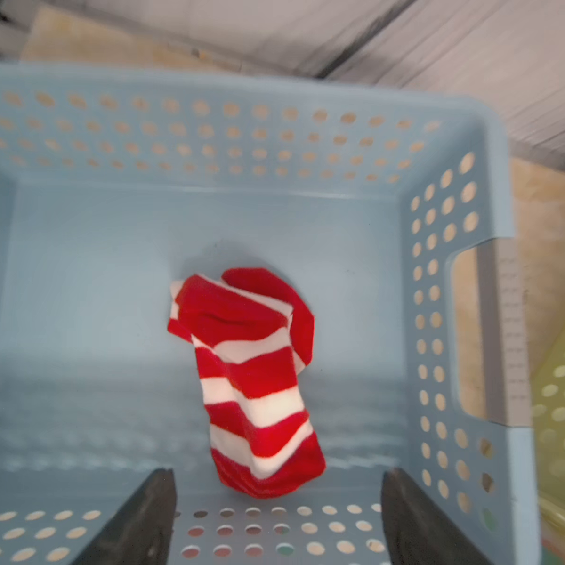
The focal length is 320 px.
- the red-striped sock located at (246, 372) separation from fingertips: 2.5 inches.
- fingertips to the blue basket located at (197, 142) along approach axis: 5.3 inches.
- L/R of the blue basket located at (197, 142) w.r.t. gripper: Left.
- wrist image vertical delta from the gripper's centerline to the blue basket located at (197, 142): 3.2 inches up.
